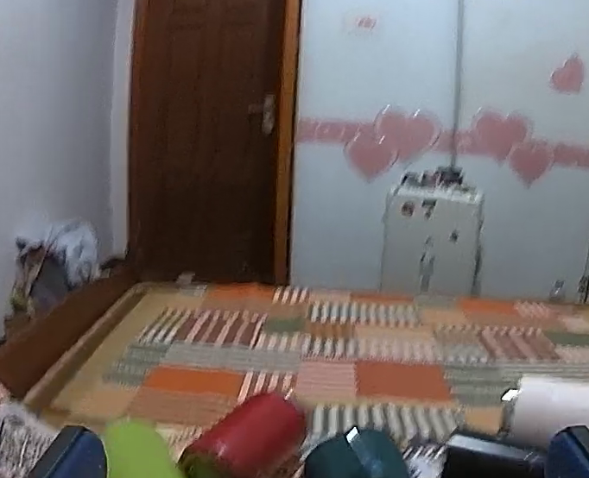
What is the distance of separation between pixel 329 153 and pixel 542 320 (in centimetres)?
123.7

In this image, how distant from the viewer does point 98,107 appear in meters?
2.646

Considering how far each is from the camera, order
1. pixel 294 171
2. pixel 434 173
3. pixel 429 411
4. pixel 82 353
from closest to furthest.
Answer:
pixel 429 411 → pixel 82 353 → pixel 434 173 → pixel 294 171

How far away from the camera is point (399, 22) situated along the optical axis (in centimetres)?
214.8

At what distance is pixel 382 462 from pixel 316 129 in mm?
2047

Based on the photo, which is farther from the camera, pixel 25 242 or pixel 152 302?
pixel 25 242

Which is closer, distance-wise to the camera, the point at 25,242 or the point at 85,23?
the point at 25,242

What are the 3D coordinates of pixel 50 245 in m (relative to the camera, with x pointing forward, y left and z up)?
(1.857, 0.922, -0.012)

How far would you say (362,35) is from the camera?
2.171 m

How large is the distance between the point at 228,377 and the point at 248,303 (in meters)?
0.444

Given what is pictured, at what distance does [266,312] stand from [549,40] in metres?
1.814

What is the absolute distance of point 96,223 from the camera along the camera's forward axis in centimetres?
272.6

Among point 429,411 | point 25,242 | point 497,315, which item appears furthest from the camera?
point 25,242

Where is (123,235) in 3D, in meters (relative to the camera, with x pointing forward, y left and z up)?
(2.995, 1.002, 0.033)

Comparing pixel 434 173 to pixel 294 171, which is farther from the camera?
pixel 294 171

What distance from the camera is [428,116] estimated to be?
221.8cm

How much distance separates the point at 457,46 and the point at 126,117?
1806 mm

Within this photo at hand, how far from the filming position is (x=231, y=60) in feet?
9.138

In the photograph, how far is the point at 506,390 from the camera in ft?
3.052

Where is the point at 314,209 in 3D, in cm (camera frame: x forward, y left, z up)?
(232.5, -8.8, 13.1)

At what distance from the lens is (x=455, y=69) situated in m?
2.168

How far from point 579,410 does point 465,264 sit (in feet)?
5.300

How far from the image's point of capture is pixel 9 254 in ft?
5.978
